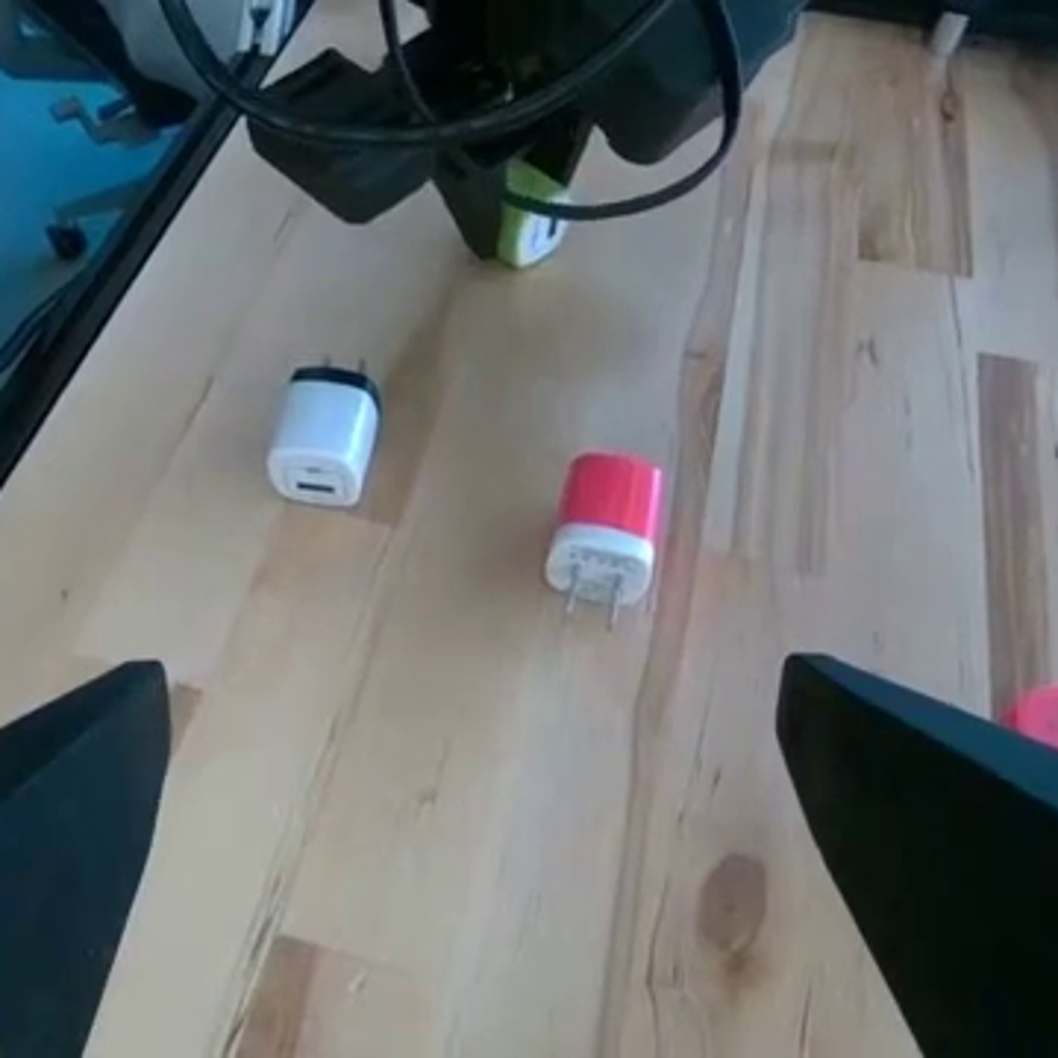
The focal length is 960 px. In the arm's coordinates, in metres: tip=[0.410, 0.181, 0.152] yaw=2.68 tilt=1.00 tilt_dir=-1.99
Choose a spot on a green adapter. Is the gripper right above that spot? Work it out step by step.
Green adapter: pixel (527, 227)
Going straight down, the gripper lands at: (486, 981)
Error right in the picture ~ 0.029 m
Error up in the picture ~ 0.259 m
Picture right, in the arm's axes = (cos(yaw), sin(yaw)) = (cos(2.68), sin(2.68)) = (-0.895, 0.445)
Picture up, in the arm's axes = (-sin(yaw), cos(yaw)) = (-0.445, -0.895)
Move = error right * picture right + error up * picture up = 0.029 * (-0.895, 0.445) + 0.259 * (-0.445, -0.895) = (-0.141, -0.219) m
New position = tip + move = (0.410, 0.181) + (-0.141, -0.219) = (0.269, -0.038) m
Distance to move = sqrt((-0.141)**2 + (-0.219)**2) = 0.260 m
Lined up (within 0.02 m)? 0.260 >= 0.02, so no
